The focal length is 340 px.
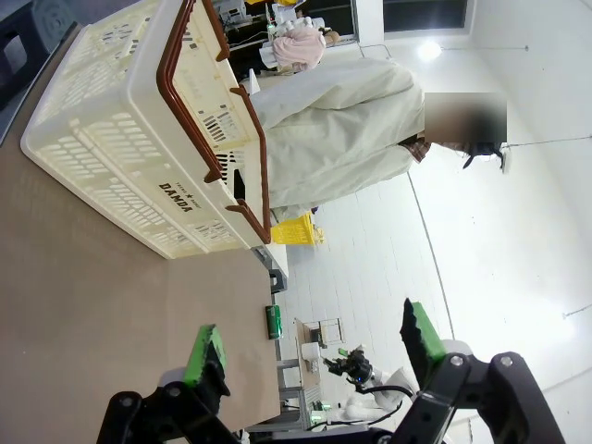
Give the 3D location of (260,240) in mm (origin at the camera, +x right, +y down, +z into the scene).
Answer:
(-60, 22, 559)

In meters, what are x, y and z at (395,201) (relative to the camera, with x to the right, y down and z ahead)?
(1.319, -0.344, 4.334)

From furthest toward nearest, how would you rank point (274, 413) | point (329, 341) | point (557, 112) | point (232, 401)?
point (557, 112) → point (329, 341) → point (274, 413) → point (232, 401)

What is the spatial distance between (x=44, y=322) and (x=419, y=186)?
14.829ft

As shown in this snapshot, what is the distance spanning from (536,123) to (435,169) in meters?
1.82

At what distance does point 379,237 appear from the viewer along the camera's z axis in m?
4.22

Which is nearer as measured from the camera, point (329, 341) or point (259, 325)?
point (259, 325)

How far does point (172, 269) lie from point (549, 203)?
192.38 inches

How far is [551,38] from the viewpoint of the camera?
2.97 meters

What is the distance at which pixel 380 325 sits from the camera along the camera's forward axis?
387.3 cm

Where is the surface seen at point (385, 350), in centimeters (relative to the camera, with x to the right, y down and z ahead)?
(107.1, 148.3, 376.8)

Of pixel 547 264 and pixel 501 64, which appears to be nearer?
pixel 547 264

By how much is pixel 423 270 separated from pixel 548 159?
8.525 ft

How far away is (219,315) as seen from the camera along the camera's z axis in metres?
0.81

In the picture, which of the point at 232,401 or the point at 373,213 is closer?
the point at 232,401

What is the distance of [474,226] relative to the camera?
12.967 feet

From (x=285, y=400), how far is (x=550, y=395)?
11.270 ft

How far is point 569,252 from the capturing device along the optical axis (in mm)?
3448

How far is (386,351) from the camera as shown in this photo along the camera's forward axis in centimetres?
376.0

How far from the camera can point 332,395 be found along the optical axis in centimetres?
326.6

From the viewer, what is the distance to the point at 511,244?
3.74 m

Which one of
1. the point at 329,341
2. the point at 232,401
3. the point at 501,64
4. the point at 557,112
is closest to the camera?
the point at 232,401

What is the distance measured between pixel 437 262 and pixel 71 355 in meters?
4.16
